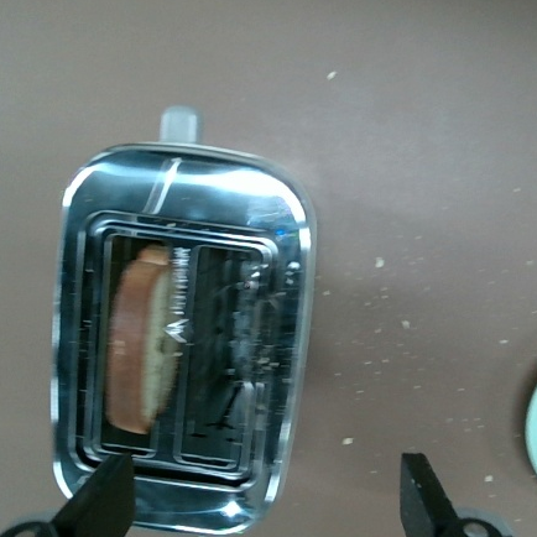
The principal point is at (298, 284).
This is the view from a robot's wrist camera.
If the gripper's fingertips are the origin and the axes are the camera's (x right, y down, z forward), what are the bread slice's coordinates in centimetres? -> (-7.3, -2.6, 8.9)
